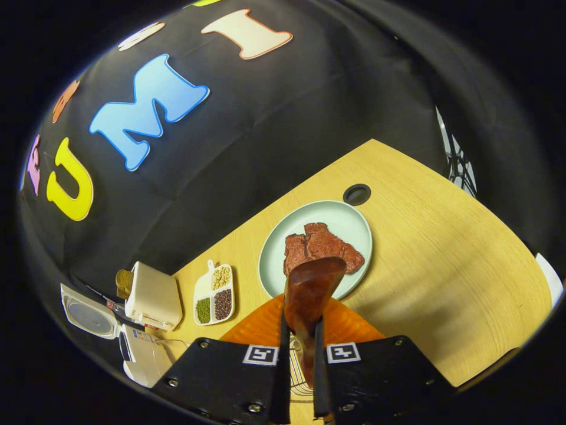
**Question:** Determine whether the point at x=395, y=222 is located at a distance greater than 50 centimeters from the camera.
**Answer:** No.

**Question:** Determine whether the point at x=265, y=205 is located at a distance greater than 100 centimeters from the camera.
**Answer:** No.

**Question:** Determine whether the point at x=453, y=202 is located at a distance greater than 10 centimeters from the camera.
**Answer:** Yes.

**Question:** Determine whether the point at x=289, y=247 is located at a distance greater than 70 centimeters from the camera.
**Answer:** No.

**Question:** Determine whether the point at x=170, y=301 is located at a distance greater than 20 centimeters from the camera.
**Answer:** Yes.

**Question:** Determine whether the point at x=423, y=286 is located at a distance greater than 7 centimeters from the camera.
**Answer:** Yes.

